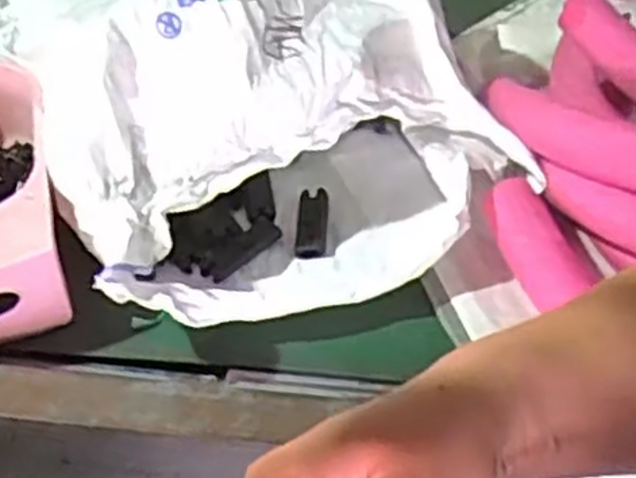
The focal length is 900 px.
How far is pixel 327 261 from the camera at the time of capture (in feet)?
2.56

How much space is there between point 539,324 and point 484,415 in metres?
0.07

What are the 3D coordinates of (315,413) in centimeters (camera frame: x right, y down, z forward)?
(-0.2, 13.0, 67.0)

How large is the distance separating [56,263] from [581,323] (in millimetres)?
430

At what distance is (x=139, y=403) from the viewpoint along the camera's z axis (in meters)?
0.66

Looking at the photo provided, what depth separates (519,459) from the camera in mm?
327

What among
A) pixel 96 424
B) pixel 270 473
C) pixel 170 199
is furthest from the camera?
pixel 170 199

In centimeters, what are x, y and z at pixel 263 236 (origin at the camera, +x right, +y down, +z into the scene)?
(-4.9, -0.2, 80.8)

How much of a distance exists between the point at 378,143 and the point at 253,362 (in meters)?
0.29

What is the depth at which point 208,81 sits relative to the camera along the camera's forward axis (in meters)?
0.72

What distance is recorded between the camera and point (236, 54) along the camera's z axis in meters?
0.73

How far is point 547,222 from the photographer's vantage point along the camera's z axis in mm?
773

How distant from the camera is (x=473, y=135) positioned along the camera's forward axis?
837mm

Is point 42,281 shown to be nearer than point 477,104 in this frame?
Yes

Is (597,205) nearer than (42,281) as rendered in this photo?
No

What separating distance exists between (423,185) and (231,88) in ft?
0.77

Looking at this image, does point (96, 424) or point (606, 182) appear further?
point (606, 182)

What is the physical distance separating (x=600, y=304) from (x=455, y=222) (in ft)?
1.22

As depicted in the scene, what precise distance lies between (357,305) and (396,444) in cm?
44.4

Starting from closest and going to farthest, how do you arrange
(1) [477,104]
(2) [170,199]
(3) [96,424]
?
1. (3) [96,424]
2. (2) [170,199]
3. (1) [477,104]

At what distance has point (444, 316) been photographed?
75.4 centimetres

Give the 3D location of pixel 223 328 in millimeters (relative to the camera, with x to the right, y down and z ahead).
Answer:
(-74, 71, 707)

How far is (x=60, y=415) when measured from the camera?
65.5cm
